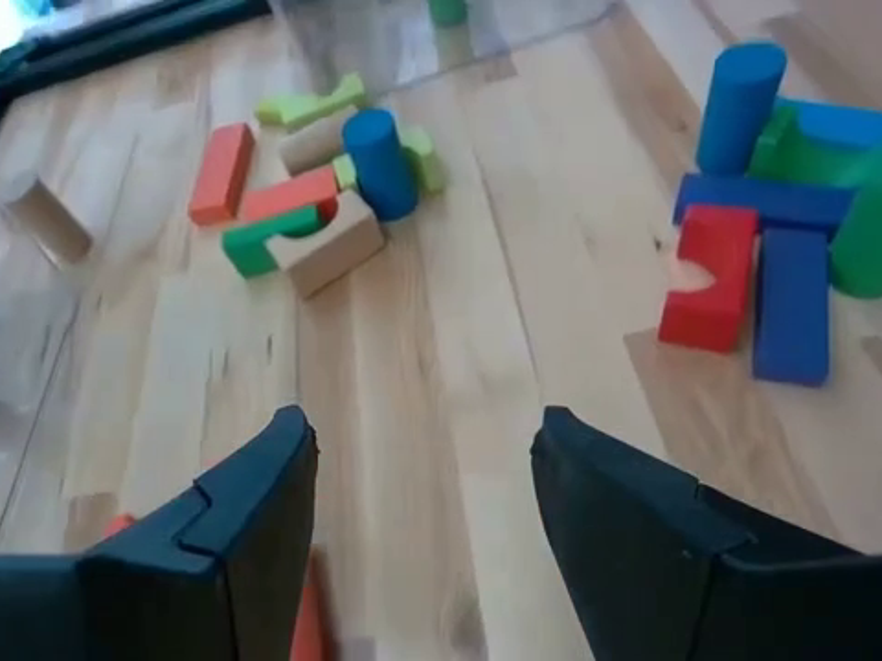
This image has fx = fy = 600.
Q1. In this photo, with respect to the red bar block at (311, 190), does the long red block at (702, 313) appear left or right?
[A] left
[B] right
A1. B

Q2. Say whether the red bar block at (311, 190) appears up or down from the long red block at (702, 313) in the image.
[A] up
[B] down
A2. A

